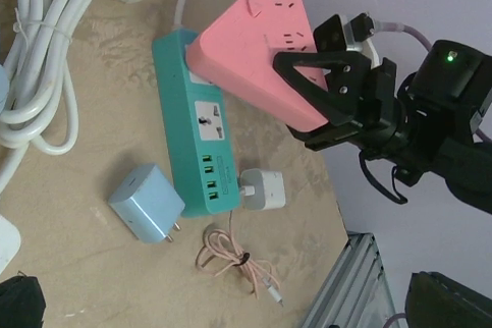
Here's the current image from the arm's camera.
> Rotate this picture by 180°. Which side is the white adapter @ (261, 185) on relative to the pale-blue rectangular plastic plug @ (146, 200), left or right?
left
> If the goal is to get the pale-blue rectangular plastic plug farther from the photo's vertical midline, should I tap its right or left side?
right
